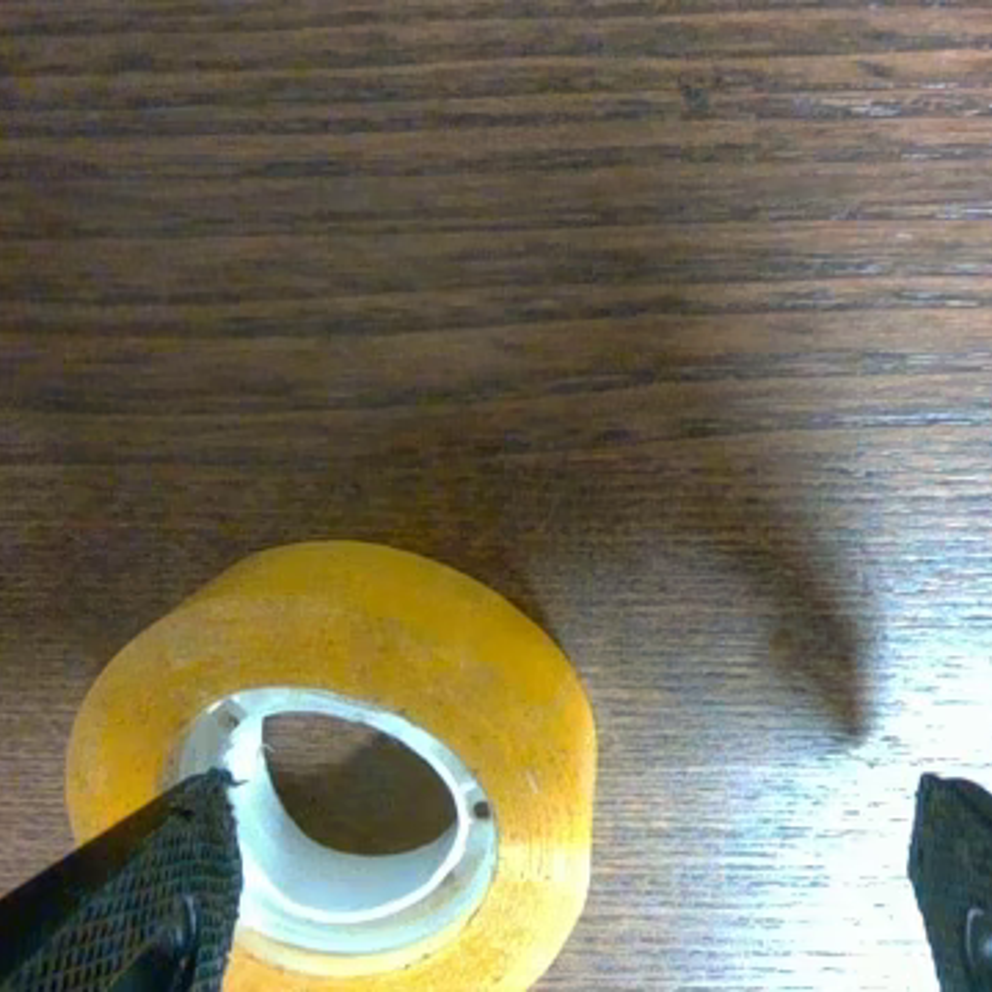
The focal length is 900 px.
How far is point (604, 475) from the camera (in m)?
0.102
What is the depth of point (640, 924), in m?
0.116
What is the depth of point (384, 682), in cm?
9.0
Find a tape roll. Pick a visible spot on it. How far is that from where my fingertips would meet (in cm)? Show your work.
Where the fingertips would meet: pixel (582, 821), depth ~ 9.5 cm
Tape roll: pixel (337, 629), depth ~ 9.0 cm
Forward = object depth - fingertip depth = 9.0 - 9.5 = -0.5 cm
Right of the fingertips ~ -2.5 cm
Down from the fingertips ~ -2.1 cm
Total distance = sqrt(forward**2 + right**2 + down**2) = sqrt((-0.5)**2 + (-2.5)**2 + (-2.1)**2) = 3.3 cm
